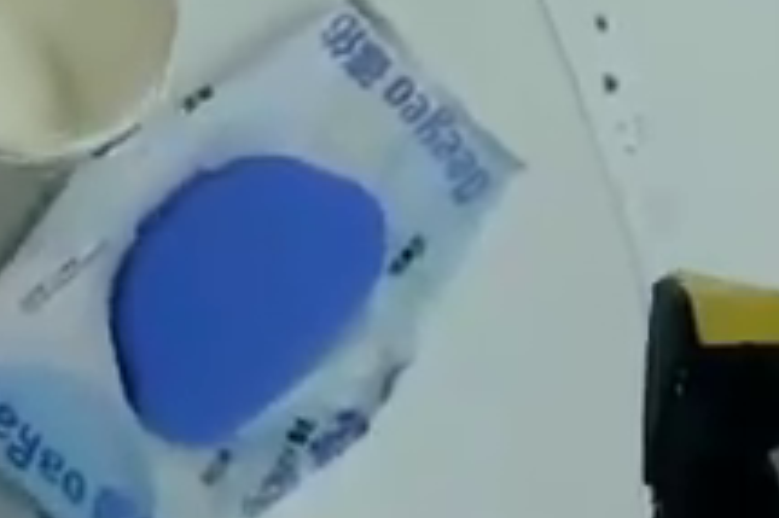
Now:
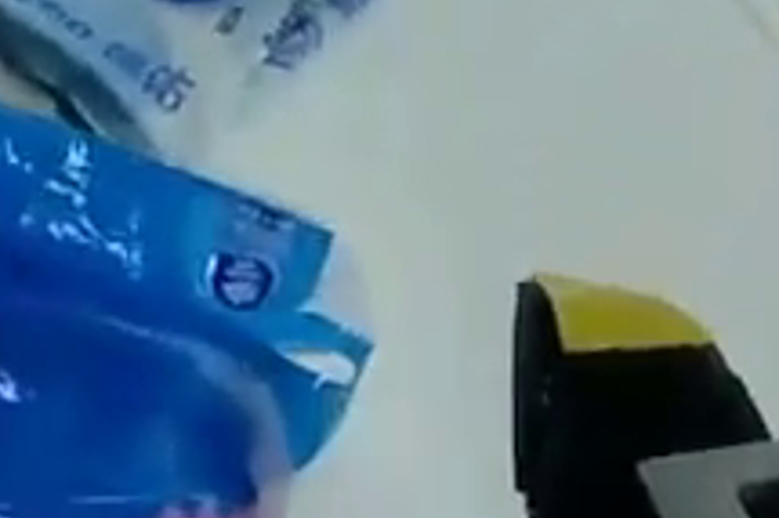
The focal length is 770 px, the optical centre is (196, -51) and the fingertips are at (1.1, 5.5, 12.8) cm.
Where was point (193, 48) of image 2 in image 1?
[176, 499]
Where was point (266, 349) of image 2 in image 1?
out of view
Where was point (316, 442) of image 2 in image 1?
out of view
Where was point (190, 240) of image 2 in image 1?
out of view
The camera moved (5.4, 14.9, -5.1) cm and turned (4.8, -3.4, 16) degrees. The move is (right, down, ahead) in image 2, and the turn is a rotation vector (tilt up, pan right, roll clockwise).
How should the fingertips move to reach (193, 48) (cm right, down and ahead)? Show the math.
Same point in image 1: (176, 499)
Lens distortion: too large to triangulate
Estimated depth: about 22.6 cm
Right of the camera = (x - centre x) * depth / focal length = (193 - 196) * 22.6 / 770 = -0.1 cm
Down from the camera = (y - centre y) * depth / focal length = (48 - (-51)) * 22.6 / 770 = 2.9 cm
Offset = (right, down, depth) - fingertips = (-0.1, 2.9, 22.6) - (1.1, 5.5, 12.8) = (-1.2, -2.6, 9.8) cm
Would the fingertips close on that exact spot? no
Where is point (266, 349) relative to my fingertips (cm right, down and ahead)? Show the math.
Same point in image 1: out of view, so can't triangulate
Estimated depth: about 13.4 cm
Right of the camera: about 1.3 cm
Down from the camera: about 7.7 cm
Offset = (right, down, depth) - fingertips = (1.3, 7.7, 13.4) - (1.1, 5.5, 12.8) = (0.2, 2.2, 0.6) cm
Would the fingertips close on that exact spot? no
